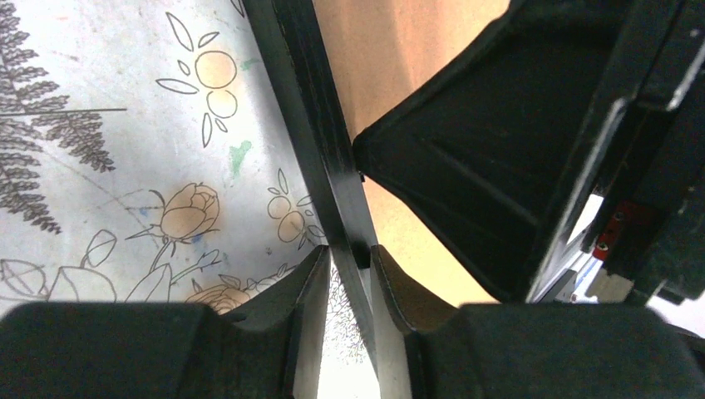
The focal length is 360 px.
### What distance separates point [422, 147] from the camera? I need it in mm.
108

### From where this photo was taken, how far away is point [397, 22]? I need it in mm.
145

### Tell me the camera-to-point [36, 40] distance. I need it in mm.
79

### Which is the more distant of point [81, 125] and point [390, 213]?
point [390, 213]

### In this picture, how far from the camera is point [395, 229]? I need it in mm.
177

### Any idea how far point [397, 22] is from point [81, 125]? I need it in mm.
116

